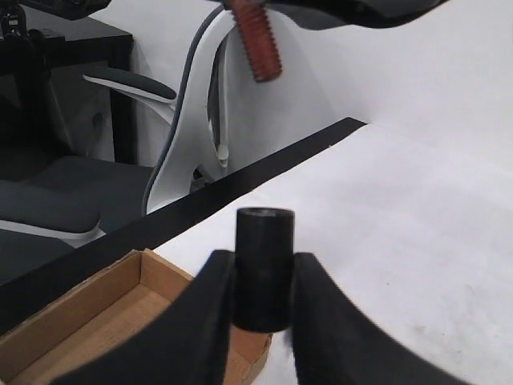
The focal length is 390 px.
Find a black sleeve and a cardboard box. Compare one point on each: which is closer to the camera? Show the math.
Black sleeve: pixel (264, 261), depth ≈ 10.5 cm
Cardboard box: pixel (77, 309), depth ≈ 33.7 cm
Depths: 10.5 < 33.7
Closer to the camera: black sleeve
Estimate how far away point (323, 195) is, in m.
0.56
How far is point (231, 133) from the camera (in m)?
1.04
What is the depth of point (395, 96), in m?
0.75
